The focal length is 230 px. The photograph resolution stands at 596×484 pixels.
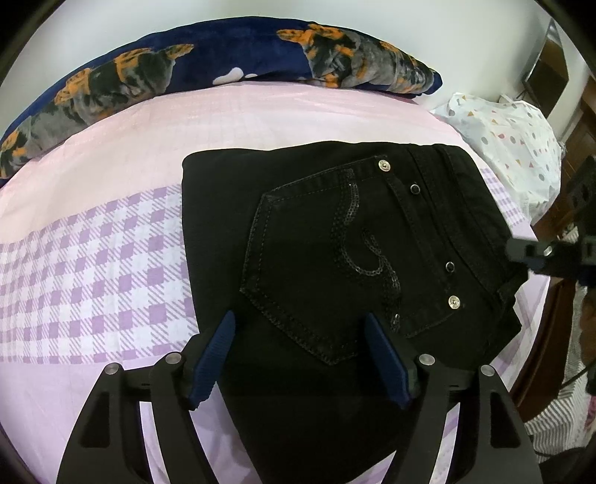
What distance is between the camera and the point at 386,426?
0.282ft

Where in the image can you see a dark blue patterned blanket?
(224, 59)

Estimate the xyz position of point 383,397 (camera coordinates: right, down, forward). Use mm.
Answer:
(44, 76, 96)

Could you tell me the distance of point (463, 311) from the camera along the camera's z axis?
12.4 cm

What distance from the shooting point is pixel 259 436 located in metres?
0.083

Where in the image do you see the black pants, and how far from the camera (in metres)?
(335, 261), 0.137 metres

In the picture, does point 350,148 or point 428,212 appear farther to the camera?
point 350,148

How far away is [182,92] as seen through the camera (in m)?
0.257

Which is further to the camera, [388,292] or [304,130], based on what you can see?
[304,130]

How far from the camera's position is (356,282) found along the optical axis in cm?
13.1

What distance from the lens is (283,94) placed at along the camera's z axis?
300 millimetres

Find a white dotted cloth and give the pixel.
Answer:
[514, 142]

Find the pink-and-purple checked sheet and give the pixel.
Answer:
(92, 261)

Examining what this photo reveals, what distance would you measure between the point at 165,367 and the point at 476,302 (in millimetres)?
187

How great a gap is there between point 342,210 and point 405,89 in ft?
1.631

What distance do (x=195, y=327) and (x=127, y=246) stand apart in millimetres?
83

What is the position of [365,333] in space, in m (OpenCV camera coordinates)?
(0.035, 0.043, 0.112)

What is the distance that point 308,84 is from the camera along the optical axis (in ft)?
1.117

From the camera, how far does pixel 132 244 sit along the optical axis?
0.455 ft

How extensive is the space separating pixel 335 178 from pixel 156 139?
20.7cm

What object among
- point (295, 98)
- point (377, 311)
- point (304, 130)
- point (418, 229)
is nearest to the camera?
point (377, 311)
